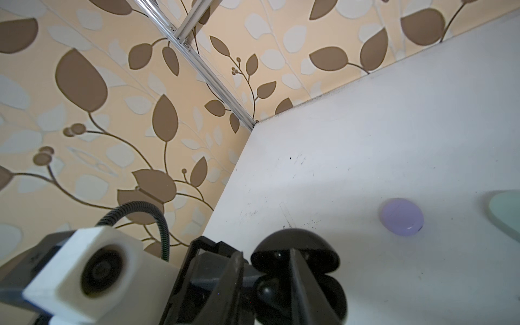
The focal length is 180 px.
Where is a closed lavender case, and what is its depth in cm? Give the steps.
Location: (401, 216)
Edges: (391, 231), (411, 201)
Apparent size = sqrt((411 - 391)^2 + (231 - 201)^2) = 36 px
Real size ≈ 5.2 cm
Distance = focal length * real size / apparent size = 180 * 5.2 / 36 = 26.0 cm
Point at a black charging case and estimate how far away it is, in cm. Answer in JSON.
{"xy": [294, 247], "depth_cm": 9.2}
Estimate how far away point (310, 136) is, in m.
0.526
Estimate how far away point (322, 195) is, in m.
0.380
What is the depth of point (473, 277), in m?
0.197
